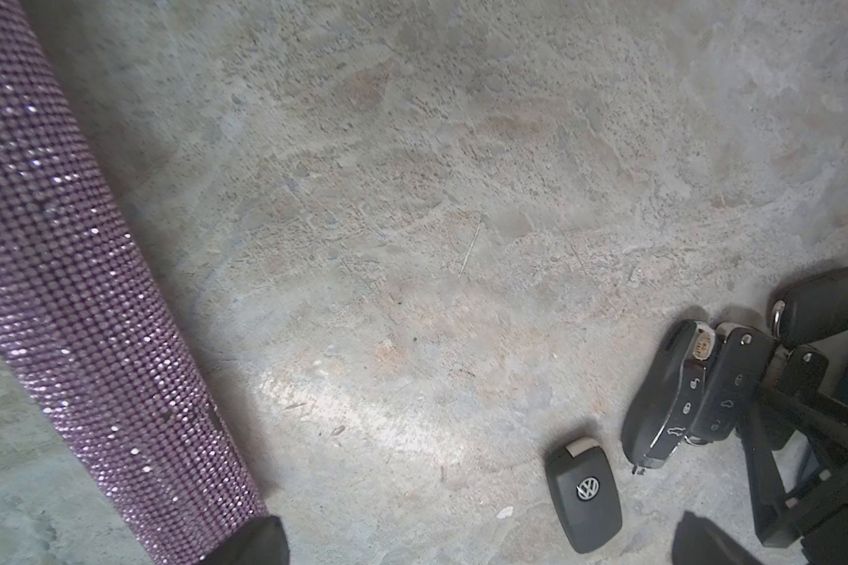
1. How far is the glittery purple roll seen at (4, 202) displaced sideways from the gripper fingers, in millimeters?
115 millimeters left
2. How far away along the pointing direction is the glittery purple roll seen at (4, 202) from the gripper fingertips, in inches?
around 1.5 inches
